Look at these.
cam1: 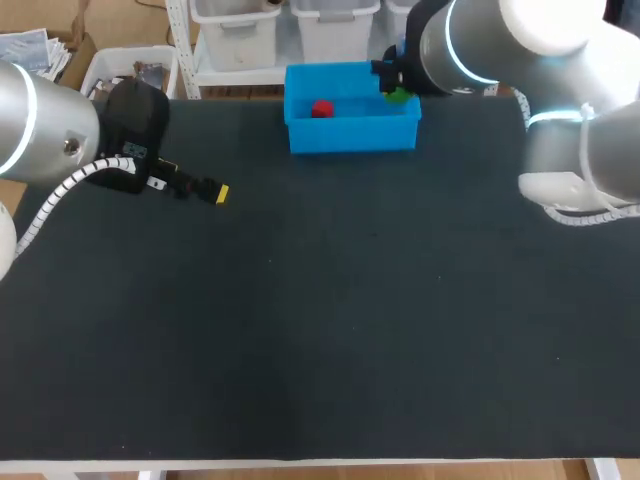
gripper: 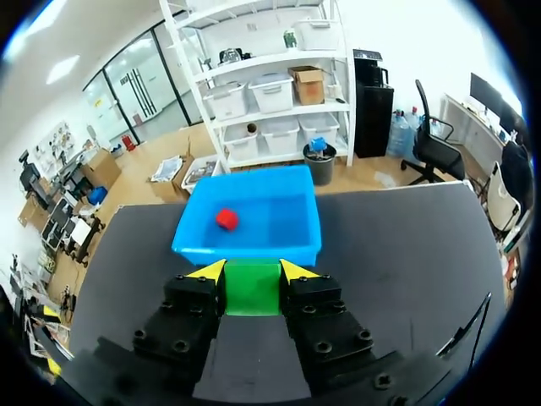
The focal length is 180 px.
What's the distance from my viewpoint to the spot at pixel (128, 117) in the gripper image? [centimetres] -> The depth is 285 centimeters.
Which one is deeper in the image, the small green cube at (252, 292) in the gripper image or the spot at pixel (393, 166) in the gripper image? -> I think the spot at pixel (393, 166) in the gripper image.
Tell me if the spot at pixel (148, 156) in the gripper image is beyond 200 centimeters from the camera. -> Yes
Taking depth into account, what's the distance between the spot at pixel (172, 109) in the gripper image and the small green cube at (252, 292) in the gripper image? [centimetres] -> Around 376 centimeters, point to point.
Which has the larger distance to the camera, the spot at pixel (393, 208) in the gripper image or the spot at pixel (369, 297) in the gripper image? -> I'd go with the spot at pixel (393, 208) in the gripper image.
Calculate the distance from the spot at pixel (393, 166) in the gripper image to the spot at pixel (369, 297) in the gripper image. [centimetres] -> Just about 159 centimeters.
